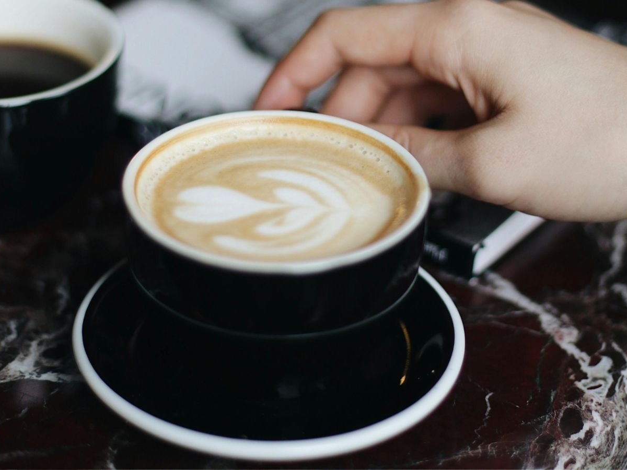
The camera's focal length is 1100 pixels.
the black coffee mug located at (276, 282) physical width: 9 cm
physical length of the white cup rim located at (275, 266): 10 cm
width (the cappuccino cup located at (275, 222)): 10 cm
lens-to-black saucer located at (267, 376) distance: 37 cm
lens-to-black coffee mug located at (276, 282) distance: 34 cm
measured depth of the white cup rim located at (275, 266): 34 cm
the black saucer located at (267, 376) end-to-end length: 13 cm
